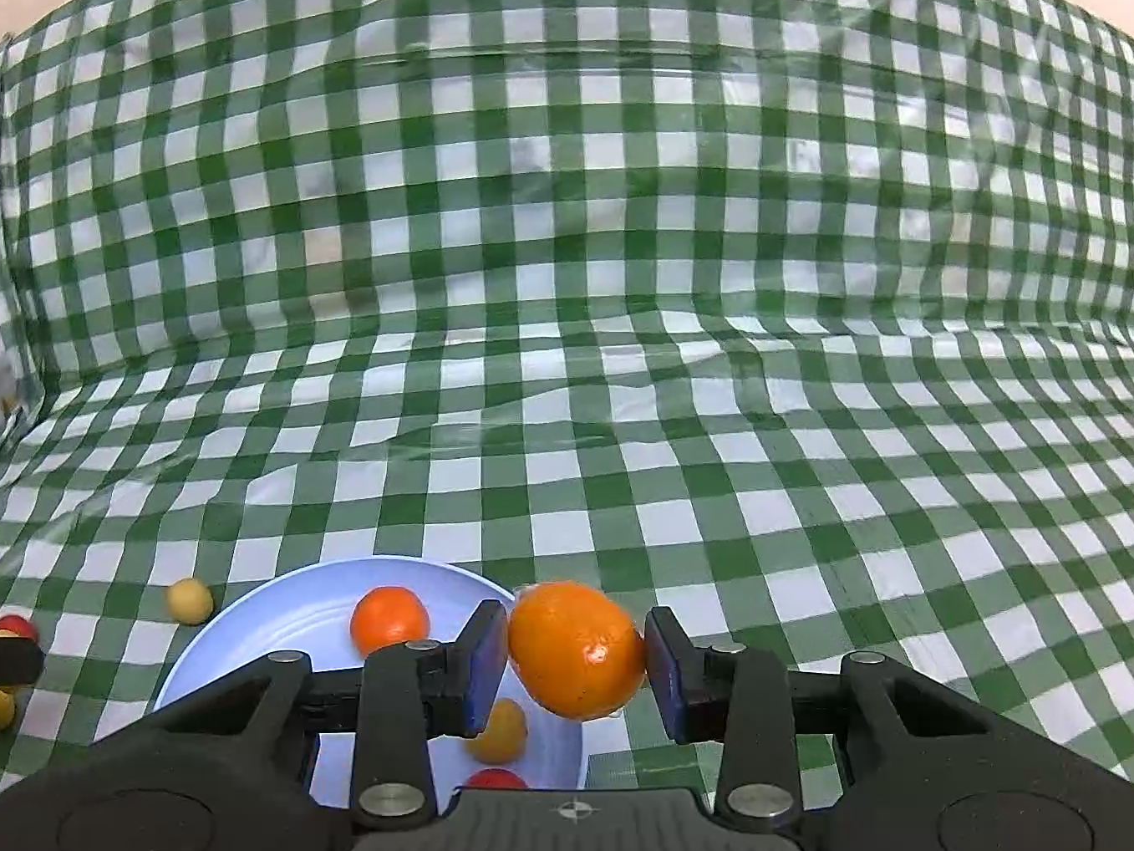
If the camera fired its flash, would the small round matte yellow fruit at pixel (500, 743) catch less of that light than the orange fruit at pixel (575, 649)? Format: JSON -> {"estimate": "yes"}
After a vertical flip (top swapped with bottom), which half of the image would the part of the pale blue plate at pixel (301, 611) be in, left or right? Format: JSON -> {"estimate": "left"}
